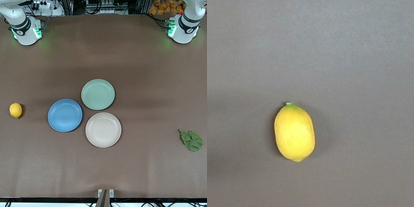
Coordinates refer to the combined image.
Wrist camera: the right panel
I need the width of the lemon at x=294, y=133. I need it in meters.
approximately 0.062 m

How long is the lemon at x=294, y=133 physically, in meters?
approximately 0.089 m

